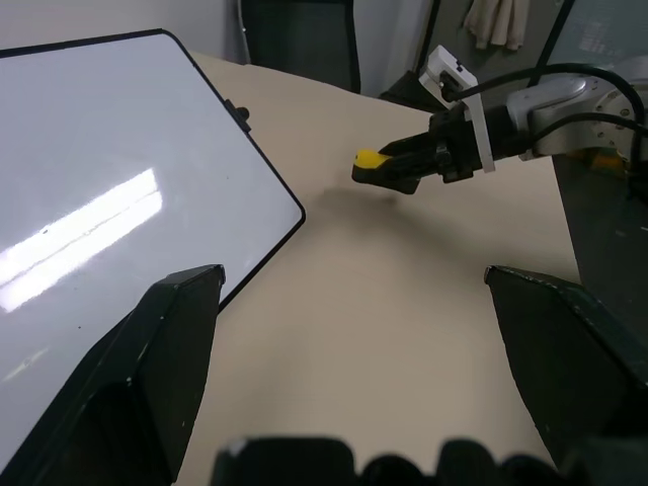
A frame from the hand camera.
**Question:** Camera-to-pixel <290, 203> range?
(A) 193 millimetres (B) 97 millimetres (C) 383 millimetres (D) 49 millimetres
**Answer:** C

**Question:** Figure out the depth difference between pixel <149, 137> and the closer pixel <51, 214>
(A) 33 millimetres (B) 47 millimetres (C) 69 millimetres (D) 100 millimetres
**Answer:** C

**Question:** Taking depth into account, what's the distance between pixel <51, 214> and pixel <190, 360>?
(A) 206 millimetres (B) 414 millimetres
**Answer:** A

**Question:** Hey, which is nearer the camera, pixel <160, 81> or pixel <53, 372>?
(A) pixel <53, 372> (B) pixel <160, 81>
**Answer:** A

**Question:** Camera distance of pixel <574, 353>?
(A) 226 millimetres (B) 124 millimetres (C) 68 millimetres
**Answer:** C

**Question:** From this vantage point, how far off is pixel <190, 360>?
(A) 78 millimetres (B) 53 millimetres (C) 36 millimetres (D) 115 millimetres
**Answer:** A

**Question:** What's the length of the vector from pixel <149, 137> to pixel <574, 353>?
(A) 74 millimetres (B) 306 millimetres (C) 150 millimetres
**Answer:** B

